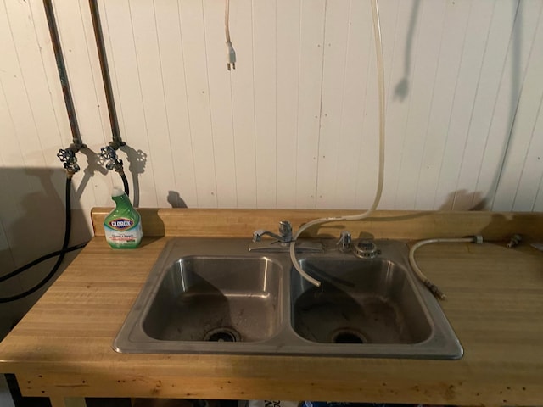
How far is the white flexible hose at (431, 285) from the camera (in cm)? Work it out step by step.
Edges: (480, 235), (437, 298)
Physical span ~ 21.1 cm
Span in pixels = sqrt((480 - 437)**2 + (298 - 235)**2) = 76 px
Focal length ~ 400 px
Depth = focal length * physical span / span in pixels = 400 * 21.1 / 76 = 111.1 cm
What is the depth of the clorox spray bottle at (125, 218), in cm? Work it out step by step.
Edges: (117, 187), (125, 249)
Physical span ~ 17.6 cm
Span in pixels = sqrt((125 - 117)**2 + (249 - 187)**2) = 63 px
Depth = focal length * physical span / span in pixels = 400 * 17.6 / 63 = 111.7 cm
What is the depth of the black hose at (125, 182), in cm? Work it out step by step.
Edges: (122, 173), (128, 195)
Physical span ~ 7.0 cm
Span in pixels = sqrt((128 - 122)**2 + (195 - 173)**2) = 23 px
Depth = focal length * physical span / span in pixels = 400 * 7.0 / 23 = 121.7 cm
